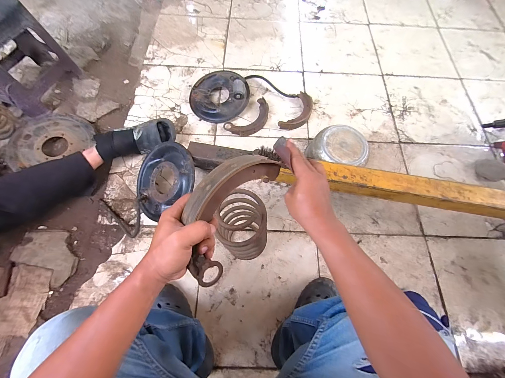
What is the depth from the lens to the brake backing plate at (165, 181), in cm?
74.2
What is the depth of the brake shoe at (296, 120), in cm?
95.2
